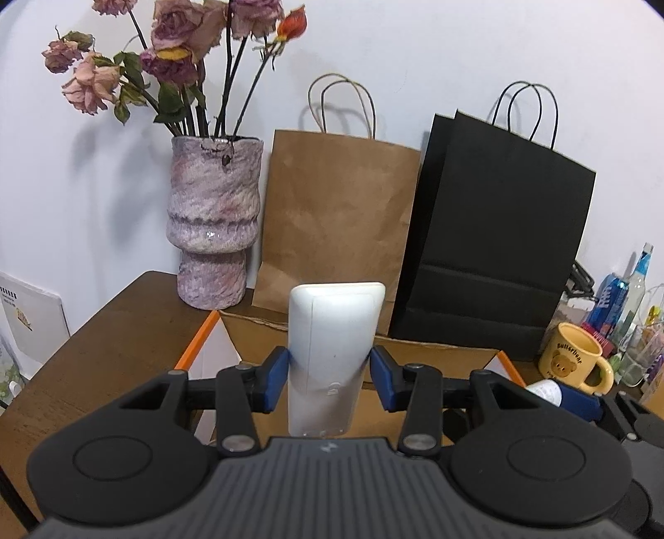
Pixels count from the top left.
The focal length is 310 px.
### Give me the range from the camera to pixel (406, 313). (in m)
0.408 m

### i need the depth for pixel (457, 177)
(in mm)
341 mm

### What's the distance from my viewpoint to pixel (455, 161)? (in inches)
13.2 in

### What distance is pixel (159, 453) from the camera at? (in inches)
1.9 in

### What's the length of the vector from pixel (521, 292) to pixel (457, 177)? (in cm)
19.6 cm

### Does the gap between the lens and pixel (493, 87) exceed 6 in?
yes

